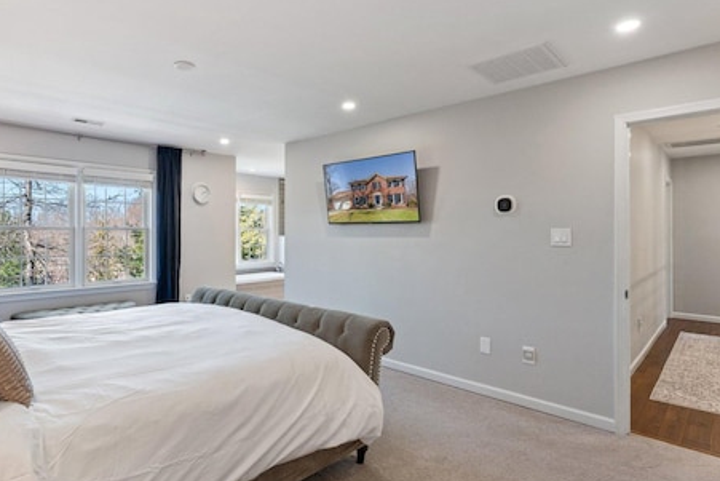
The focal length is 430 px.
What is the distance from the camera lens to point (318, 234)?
4906 millimetres

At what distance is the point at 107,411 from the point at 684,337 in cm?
631

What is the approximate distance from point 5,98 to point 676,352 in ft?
22.6

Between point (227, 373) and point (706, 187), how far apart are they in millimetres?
7130

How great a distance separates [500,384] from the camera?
3.65 m

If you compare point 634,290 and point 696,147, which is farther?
point 696,147

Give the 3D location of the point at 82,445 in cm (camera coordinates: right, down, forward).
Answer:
(-94, 69, 134)

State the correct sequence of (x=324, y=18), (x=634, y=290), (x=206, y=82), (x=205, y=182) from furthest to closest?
1. (x=205, y=182)
2. (x=634, y=290)
3. (x=206, y=82)
4. (x=324, y=18)

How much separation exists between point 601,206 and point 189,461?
2983mm

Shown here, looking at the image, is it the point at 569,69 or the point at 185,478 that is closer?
the point at 185,478

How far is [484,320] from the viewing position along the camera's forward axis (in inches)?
147

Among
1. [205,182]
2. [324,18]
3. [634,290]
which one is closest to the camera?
[324,18]

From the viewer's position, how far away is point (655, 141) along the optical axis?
17.2 feet

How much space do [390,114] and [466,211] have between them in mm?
1145

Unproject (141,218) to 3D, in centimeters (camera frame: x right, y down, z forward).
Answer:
(-272, -28, 495)

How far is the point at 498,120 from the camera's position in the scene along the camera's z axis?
3.61 meters

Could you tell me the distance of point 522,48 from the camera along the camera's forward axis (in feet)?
8.84

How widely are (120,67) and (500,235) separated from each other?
307 centimetres

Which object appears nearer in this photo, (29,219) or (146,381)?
(146,381)

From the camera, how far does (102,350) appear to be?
2.07 metres

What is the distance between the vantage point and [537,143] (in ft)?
11.3

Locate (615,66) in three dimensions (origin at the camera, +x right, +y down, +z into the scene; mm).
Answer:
(1655, -1159, 3074)

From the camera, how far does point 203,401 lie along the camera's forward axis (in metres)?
1.69
